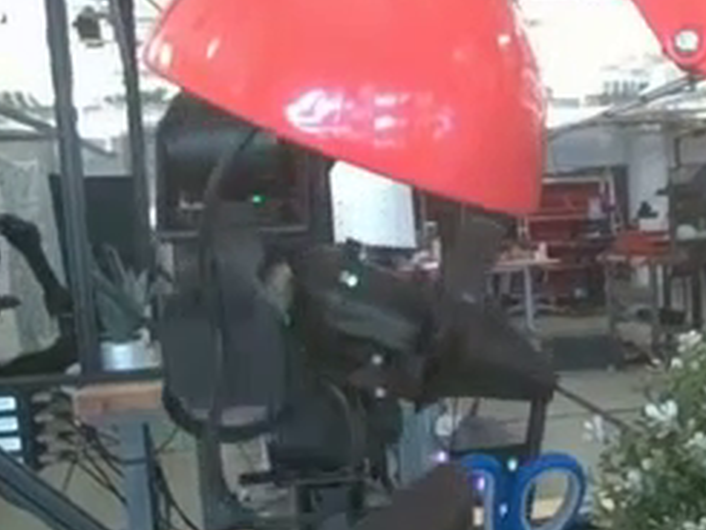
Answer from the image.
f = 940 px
Of the point at [350, 318] and the point at [105, 439], which lies nearer to the camera? Answer: point at [350, 318]
Quick one: the point at [376, 108] or the point at [667, 292], which is farther out from the camera? Answer: point at [667, 292]
Distance between the point at [350, 318] and the point at [338, 70] please
Answer in meters. Leave out the unit. Answer: 0.24
The point at [652, 177]: how much farther than the point at [338, 70] in meters? Leave out the unit. Answer: 4.20
I want to know how far the point at [24, 349] is from the camera. Answer in meters. Leave out the unit. Answer: 2.43
